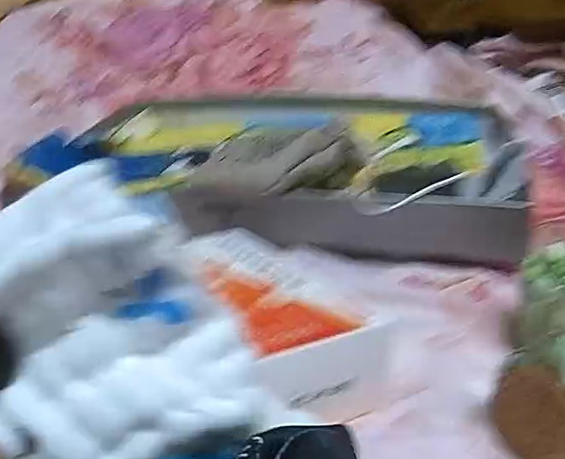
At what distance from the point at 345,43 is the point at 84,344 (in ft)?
2.100

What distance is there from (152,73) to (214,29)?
0.106 meters

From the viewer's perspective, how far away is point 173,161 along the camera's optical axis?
53.7 cm

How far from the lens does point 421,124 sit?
562mm

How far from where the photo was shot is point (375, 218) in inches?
13.83

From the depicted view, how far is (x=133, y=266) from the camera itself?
6.30 inches

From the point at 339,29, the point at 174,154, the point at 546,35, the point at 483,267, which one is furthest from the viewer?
the point at 339,29

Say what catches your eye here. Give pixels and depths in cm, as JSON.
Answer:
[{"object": "orange-and-white box", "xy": [303, 332], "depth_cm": 23.9}]

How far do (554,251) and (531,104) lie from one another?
0.324 m

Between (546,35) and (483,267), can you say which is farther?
(546,35)

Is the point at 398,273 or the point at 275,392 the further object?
the point at 398,273

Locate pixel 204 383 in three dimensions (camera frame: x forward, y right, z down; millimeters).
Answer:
(168, -21, 42)

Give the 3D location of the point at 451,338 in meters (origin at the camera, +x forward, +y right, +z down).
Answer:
(0.300, 0.084, 0.051)

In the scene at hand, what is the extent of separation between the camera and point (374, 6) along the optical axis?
770mm

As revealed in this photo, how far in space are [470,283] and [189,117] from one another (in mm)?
367

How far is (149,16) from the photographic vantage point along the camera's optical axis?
75.8 cm

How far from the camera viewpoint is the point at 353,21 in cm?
75.6

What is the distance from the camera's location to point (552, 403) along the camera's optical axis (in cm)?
21.3
